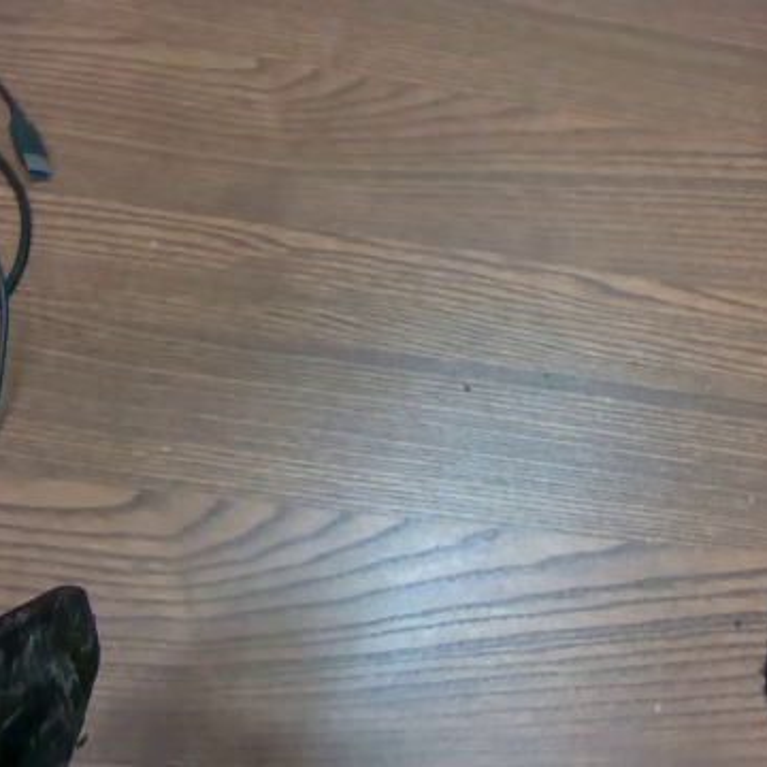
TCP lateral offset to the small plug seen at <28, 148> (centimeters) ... 23 to the left
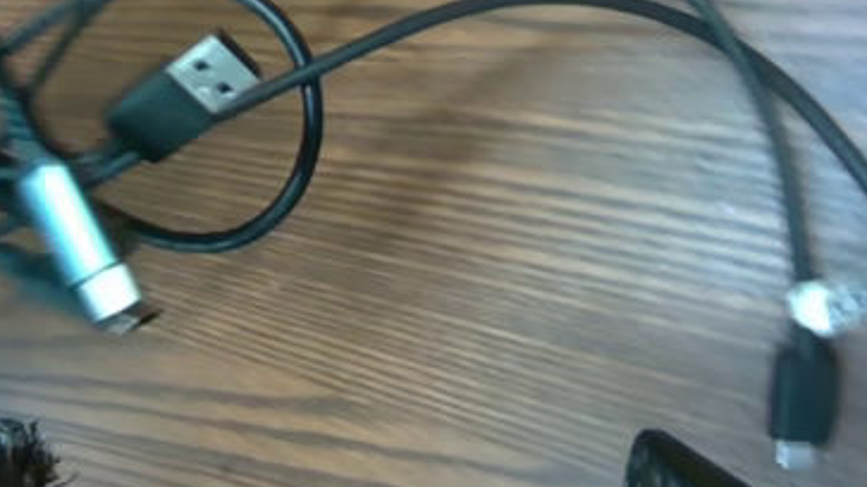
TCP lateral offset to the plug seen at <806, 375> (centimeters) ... 10 to the right
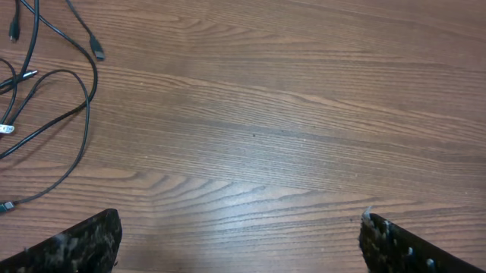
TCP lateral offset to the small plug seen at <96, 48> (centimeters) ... 23 to the left
